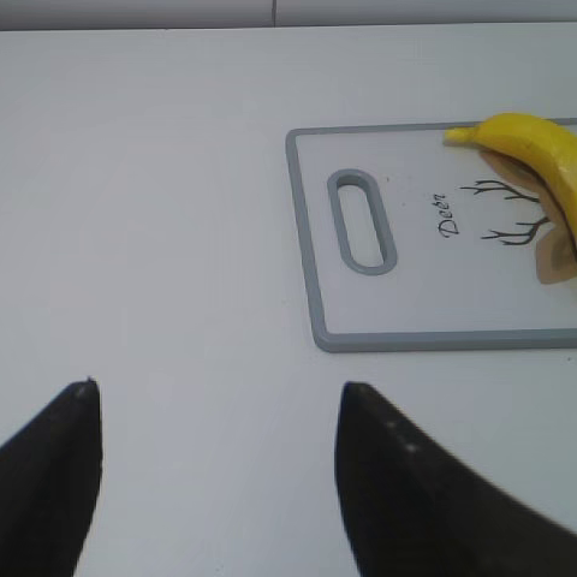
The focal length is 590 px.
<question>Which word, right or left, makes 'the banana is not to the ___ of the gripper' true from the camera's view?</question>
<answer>Left</answer>
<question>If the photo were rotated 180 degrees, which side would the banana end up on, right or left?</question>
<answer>Left</answer>
